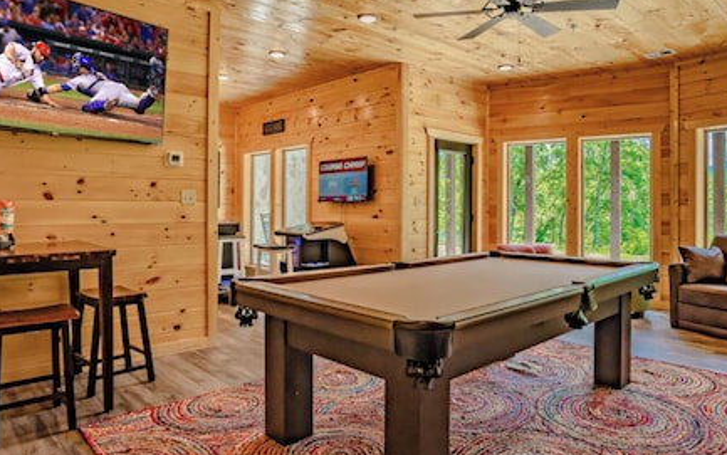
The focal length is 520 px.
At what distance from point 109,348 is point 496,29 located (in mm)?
3982

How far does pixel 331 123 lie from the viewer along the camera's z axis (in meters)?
6.66

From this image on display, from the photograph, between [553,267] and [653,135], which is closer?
[553,267]

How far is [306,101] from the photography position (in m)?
7.08

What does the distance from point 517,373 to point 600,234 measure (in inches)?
136

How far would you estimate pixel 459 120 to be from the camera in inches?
258

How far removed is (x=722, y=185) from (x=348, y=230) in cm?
418

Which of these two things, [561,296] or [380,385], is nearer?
[561,296]

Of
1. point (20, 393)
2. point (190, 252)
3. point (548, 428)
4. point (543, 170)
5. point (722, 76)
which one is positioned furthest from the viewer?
point (543, 170)

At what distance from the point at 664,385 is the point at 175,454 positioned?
293 cm

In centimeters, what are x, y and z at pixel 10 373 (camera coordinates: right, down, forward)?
(-224, 93, 334)

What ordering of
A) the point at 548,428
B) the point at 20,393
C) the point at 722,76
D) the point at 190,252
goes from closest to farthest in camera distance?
the point at 548,428 < the point at 20,393 < the point at 190,252 < the point at 722,76

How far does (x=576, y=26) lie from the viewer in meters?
4.53

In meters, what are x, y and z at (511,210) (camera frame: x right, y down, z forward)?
(1.98, -0.23, 6.92)

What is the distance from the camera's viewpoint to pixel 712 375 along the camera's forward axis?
11.4 feet

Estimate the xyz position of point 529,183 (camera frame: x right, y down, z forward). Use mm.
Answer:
(2199, -579, 6805)

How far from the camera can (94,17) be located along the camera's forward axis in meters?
3.48

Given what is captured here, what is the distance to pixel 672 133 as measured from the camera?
5.62 m

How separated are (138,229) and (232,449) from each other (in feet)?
6.59

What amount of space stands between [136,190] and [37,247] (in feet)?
3.21

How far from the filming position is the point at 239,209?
345 inches

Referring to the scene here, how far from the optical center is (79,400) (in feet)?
10.1
